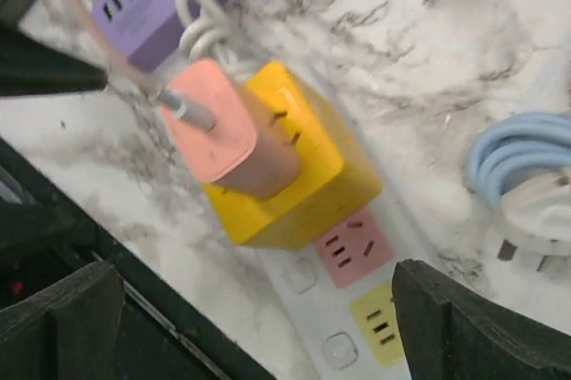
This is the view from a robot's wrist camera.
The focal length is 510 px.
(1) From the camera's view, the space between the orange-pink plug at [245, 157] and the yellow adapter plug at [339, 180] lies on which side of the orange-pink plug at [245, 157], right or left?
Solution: Right
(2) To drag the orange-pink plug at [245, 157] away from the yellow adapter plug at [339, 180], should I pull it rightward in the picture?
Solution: No
